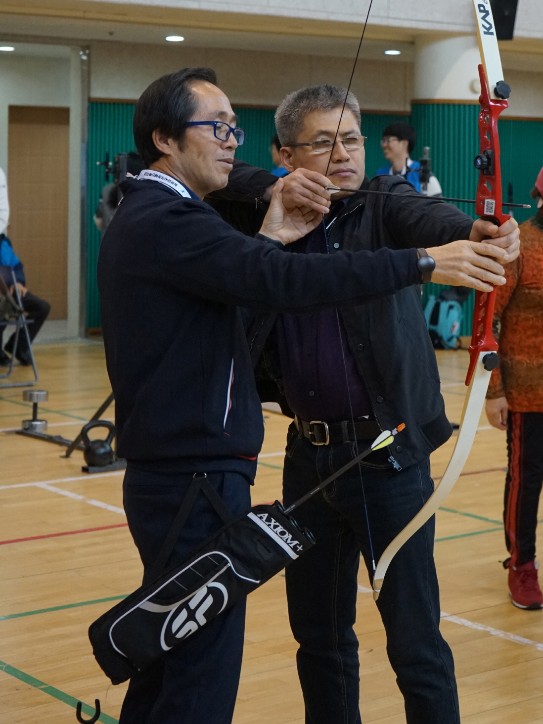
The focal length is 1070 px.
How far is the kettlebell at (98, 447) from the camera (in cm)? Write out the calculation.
Edges: (98, 419), (98, 466)
Physical size: about 22.0 cm
Size in the image = 466 - 419 = 47 px
Depth = focal length * physical size / size in the image = 1070 * 22.0 / 47 = 500.9 cm
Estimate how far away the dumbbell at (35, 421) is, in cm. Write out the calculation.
Edges: (35, 389), (34, 433)
Physical size: about 23.2 cm
Size in the image = sqrt((35 - 34)^2 + (433 - 389)^2) = 44 px
Depth = focal length * physical size / size in the image = 1070 * 23.2 / 44 = 564.2 cm
